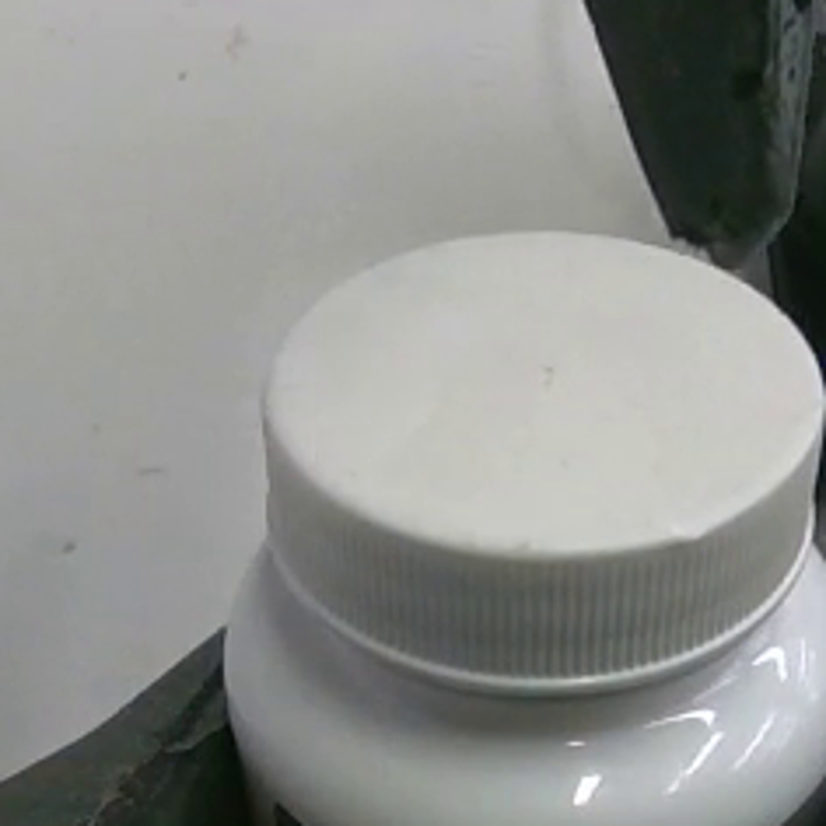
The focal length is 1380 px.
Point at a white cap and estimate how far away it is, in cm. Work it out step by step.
Pixel: (544, 442)
Endpoints: (267, 463), (813, 463)
Apparent size = 813 - 267 = 546 px
Real size ~ 3.5 cm
Depth = focal length * real size / apparent size = 1380 * 3.5 / 546 = 8.8 cm
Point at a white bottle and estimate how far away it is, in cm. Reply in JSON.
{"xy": [544, 638], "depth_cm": 8.5}
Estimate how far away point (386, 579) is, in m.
0.086
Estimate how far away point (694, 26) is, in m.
0.117
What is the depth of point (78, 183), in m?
0.406
